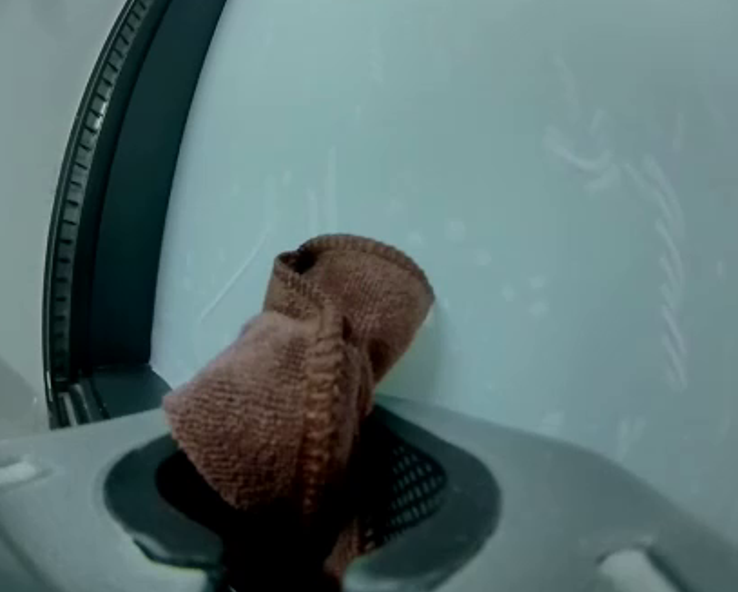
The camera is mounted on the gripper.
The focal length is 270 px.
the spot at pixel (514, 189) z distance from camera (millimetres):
78
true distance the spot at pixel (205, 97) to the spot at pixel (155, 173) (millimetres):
85
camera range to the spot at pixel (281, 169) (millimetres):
125
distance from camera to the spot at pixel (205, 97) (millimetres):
173
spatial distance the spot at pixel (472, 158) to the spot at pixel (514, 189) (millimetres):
17
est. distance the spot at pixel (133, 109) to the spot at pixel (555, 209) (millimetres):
288
